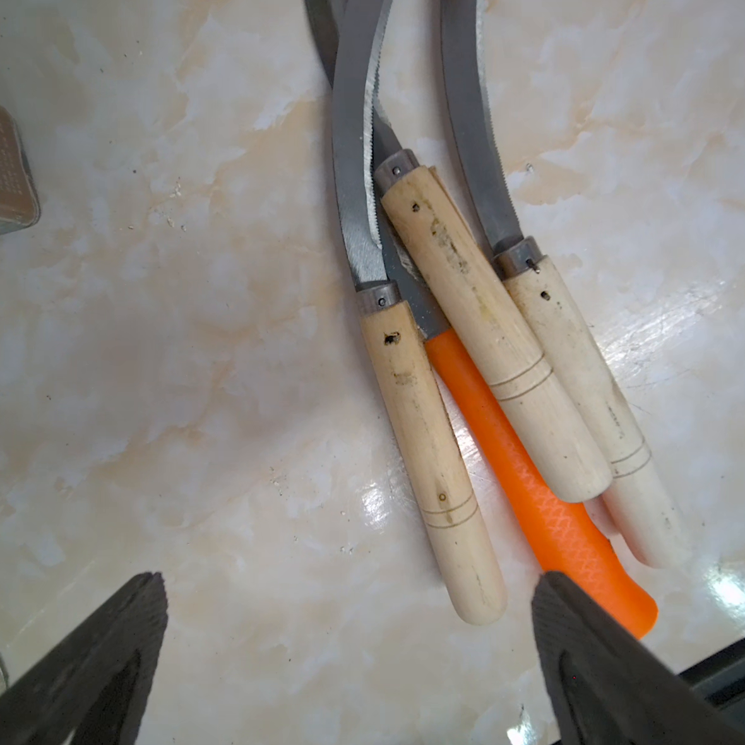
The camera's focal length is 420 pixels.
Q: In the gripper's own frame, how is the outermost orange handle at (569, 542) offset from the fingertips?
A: right by 8.9 centimetres, down by 4.8 centimetres, forward by 5.7 centimetres
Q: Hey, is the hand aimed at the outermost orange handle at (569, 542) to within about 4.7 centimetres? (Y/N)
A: N
